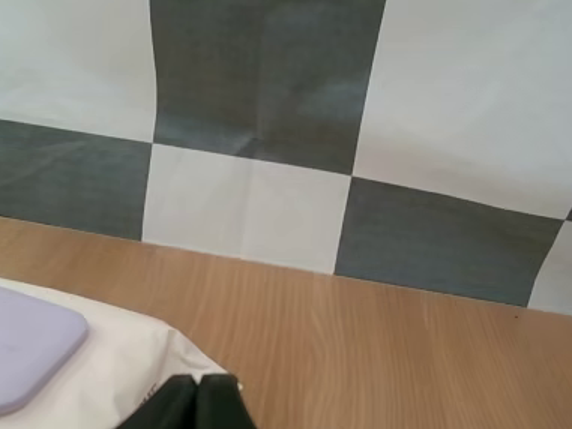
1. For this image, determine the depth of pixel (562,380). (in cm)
approximately 38.8 cm
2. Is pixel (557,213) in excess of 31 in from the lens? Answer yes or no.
no
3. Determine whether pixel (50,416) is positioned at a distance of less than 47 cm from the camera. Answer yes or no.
yes
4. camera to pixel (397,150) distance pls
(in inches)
approximately 16.8 in
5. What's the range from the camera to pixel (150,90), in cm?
approximately 43.3 cm
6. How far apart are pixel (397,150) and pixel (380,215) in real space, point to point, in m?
approximately 0.053 m
